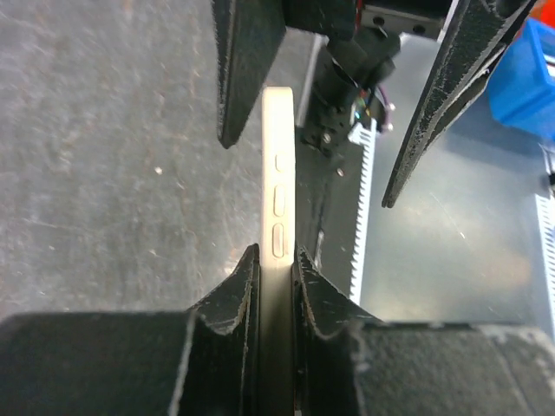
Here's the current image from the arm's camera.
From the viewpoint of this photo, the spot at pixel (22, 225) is 0.338 meters away.
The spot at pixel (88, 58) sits 0.424 meters from the camera.
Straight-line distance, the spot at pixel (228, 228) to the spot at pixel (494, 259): 0.417 meters.
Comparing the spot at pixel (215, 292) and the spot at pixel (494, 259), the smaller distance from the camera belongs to the spot at pixel (215, 292).
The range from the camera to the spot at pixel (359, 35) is 0.398 meters.
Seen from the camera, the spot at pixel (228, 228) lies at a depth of 0.408 meters.
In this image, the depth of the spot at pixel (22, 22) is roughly 0.412 meters.
